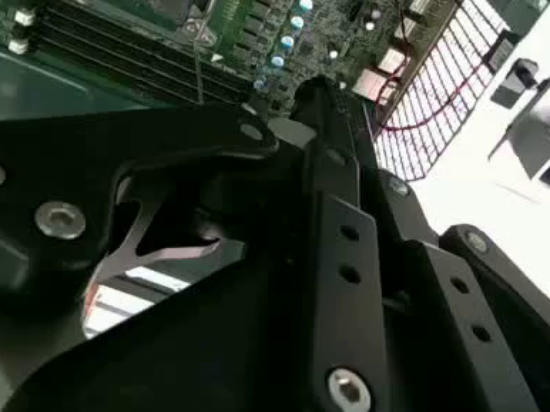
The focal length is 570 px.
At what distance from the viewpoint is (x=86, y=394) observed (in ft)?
0.20

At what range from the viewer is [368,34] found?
342 mm

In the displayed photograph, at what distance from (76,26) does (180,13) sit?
68mm

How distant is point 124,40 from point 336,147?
0.27 metres

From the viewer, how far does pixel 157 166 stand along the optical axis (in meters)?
0.10

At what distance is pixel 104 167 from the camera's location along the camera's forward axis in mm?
89

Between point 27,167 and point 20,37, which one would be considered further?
point 20,37

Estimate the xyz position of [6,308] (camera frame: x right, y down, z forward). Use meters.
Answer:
(-0.035, 0.013, 0.076)

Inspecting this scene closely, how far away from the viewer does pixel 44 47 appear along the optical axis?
35.7cm

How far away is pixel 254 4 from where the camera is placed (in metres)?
0.33

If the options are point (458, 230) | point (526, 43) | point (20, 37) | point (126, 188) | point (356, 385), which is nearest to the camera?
point (356, 385)

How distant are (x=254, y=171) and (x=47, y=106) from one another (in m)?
0.27

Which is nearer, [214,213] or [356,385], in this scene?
[356,385]

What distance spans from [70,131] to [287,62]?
279 millimetres

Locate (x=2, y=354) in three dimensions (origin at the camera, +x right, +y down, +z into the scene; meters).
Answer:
(-0.033, 0.018, 0.071)

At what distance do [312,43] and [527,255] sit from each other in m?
0.26

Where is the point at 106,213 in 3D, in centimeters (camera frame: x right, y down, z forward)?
(-2.4, 0.1, 8.1)

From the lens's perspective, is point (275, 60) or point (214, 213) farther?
point (275, 60)

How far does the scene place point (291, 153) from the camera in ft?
0.41

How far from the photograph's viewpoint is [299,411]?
6.4cm

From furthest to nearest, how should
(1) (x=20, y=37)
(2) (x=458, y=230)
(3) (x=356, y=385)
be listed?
1. (1) (x=20, y=37)
2. (2) (x=458, y=230)
3. (3) (x=356, y=385)

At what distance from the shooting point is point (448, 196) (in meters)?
0.23
